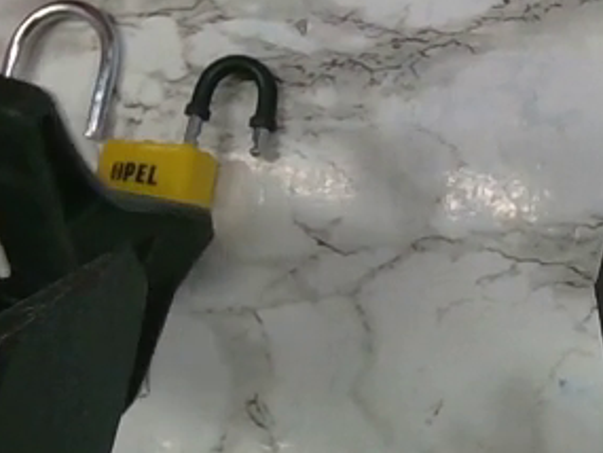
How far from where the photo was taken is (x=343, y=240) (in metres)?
0.317

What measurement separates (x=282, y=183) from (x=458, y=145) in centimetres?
7.2

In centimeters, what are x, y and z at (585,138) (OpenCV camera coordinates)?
(10.0, -3.1, 28.2)

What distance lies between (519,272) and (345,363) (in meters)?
0.073

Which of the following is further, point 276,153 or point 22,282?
point 276,153

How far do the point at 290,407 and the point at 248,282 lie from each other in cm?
5.0

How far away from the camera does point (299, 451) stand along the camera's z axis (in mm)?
317

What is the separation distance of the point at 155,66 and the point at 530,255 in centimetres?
17.8

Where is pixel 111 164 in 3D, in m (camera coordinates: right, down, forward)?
(-0.073, -0.025, 0.333)

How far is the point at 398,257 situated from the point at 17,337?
0.210m

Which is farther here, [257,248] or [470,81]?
[257,248]

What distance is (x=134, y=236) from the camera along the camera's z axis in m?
0.241

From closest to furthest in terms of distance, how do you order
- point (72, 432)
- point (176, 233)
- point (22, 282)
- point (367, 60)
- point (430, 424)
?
point (72, 432) < point (22, 282) < point (176, 233) < point (430, 424) < point (367, 60)

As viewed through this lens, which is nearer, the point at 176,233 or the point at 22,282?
the point at 22,282

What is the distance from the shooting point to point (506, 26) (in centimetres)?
29.8

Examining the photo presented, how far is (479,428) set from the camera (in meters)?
0.289

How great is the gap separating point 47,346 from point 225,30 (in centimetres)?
25.1

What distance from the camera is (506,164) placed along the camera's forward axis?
29.3cm

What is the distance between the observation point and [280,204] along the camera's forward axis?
329 mm

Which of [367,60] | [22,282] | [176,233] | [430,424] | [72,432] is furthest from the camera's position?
[367,60]

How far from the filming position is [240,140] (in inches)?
13.39

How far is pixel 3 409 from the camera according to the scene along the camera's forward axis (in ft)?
0.345

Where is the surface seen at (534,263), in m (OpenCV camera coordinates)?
(0.082, 0.013, 0.286)
